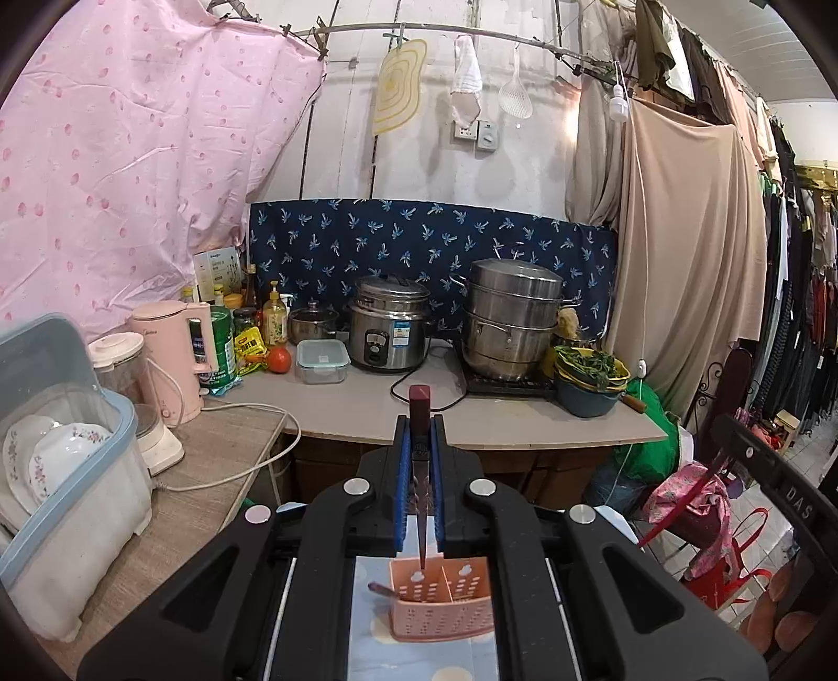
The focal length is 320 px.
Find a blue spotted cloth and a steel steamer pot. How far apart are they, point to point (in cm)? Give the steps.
Blue spotted cloth: pixel (315, 246), depth ≈ 112.5 cm
Steel steamer pot: pixel (513, 299), depth ≈ 82.2 cm
Difference in the image plane ≈ 68.0 cm
Depth difference = 112.5 - 82.2 = 30.3 cm
Distance = √(difference in the image plane² + depth difference²) = √(68.0² + 30.3²) = 74.4 cm
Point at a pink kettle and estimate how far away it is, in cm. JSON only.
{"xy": [161, 322], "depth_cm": 47.7}
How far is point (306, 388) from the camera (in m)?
0.837
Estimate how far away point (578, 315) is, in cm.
113.5
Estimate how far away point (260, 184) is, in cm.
103.9
